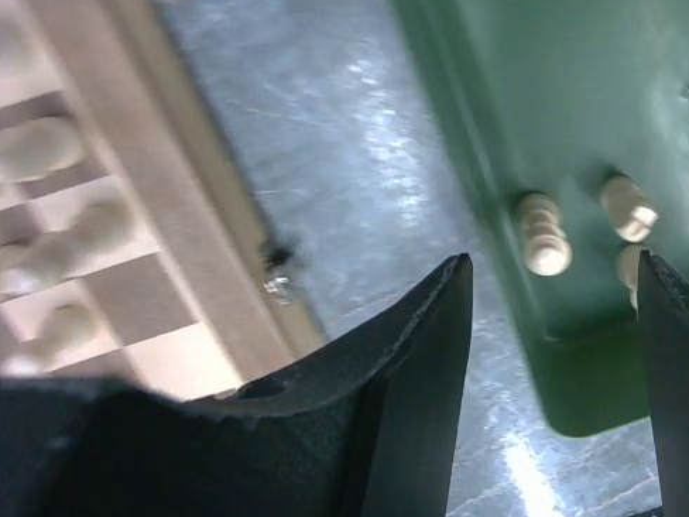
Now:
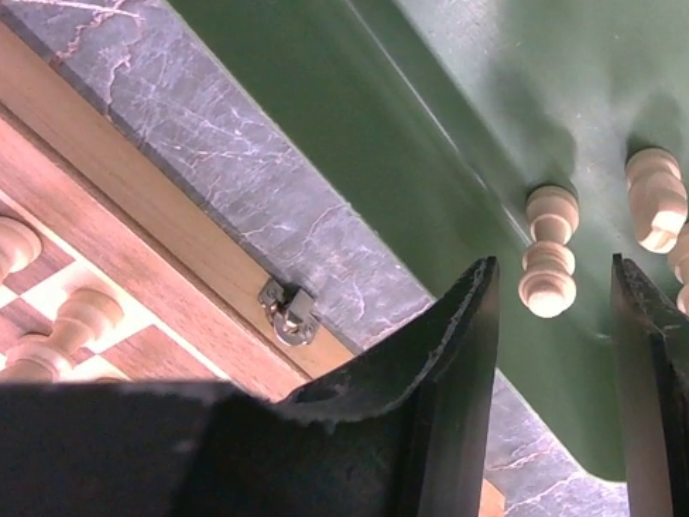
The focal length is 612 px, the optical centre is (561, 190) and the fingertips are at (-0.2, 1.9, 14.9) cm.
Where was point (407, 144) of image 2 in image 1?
[438, 139]
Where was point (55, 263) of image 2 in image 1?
[89, 173]
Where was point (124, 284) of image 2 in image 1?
[148, 207]
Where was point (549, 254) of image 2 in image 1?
[548, 229]
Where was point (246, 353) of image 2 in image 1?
[233, 299]
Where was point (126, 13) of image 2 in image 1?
out of view
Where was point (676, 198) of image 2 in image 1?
[649, 202]
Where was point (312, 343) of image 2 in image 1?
[292, 306]
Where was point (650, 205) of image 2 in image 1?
[628, 205]
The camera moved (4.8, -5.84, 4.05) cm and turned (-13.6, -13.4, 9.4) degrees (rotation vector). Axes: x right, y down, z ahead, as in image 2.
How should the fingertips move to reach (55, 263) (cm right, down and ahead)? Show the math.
In image 1: (89, 173)
Lens distortion: small
With the camera's turn undone = (89, 173) rotated by (13.6, 13.4, -9.4) degrees = (271, 95)
Shift in x = 271 - 55 = 216 px
Pixels from centre = 271 - 561 = -290 px
Depth = (focal length · move right - pixels from centre · move ahead) / shift = (612 · 4.8 - (-290) · 4.05) / 216 = (2937.6 - (-1174.5)) / 216 = 4112.1 / 216 = 19.0 cm
Right of the camera ≈ -15.9 cm
Down from the camera ≈ 2.3 cm
From the fingertips = (right, down, depth) - fingertips = (-15.9, 2.3, 19.0) - (-0.2, 1.9, 14.9) = (-15.7, 0.4, 4.1) cm
Would the fingertips close on that exact spot? no
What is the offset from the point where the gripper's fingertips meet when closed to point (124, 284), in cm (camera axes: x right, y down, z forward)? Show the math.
In image 1: (148, 207)
Lens distortion: small
With the camera's turn undone = (148, 207) rotated by (13.6, 13.4, -9.4) degrees = (324, 116)
Shift in x = 324 - 124 = 200 px
Pixels from centre = 324 - 561 = -237 px
Depth = (focal length · move right - pixels from centre · move ahead) / shift = (612 · 4.8 - (-237) · 4.05) / 200 = (2937.6 - (-959.85)) / 200 = 3897.45 / 200 = 19.5 cm
Right of the camera ≈ -14.1 cm
Down from the camera ≈ 3.0 cm
From the fingertips = (right, down, depth) - fingertips = (-14.1, 3.0, 19.5) - (-0.2, 1.9, 14.9) = (-13.9, 1.1, 4.6) cm
Would the fingertips close on that exact spot? no
